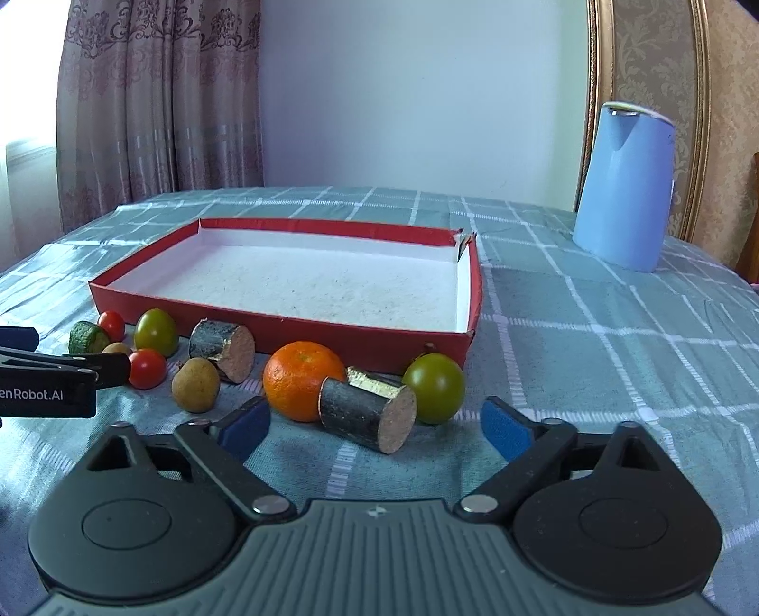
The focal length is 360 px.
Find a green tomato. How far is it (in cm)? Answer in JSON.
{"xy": [436, 377], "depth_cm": 16.8}
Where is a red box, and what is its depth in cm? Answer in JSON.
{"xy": [383, 294], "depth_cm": 30.0}
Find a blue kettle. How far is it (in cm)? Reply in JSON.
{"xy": [623, 214], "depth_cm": 38.3}
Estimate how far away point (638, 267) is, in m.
0.396
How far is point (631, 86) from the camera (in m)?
0.634
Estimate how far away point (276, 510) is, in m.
0.055
